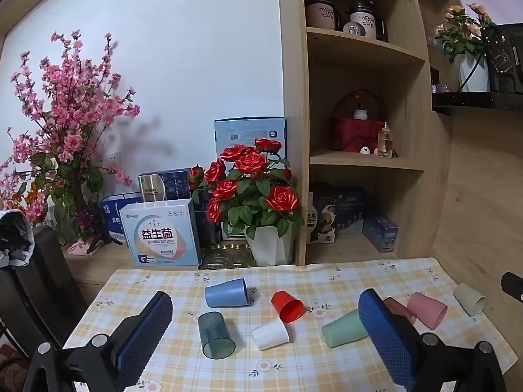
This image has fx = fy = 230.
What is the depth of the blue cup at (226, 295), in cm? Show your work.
Physical span ~ 6.6 cm
Opposite edges: (224, 282), (228, 307)
Apparent span = sqrt((228 - 224)**2 + (307 - 282)**2) = 25 px
Distance from the camera = focal length * physical span / apparent span = 230 * 6.6 / 25 = 60.7 cm
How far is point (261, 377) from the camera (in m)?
0.391
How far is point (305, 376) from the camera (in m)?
0.389
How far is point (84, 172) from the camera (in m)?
0.811
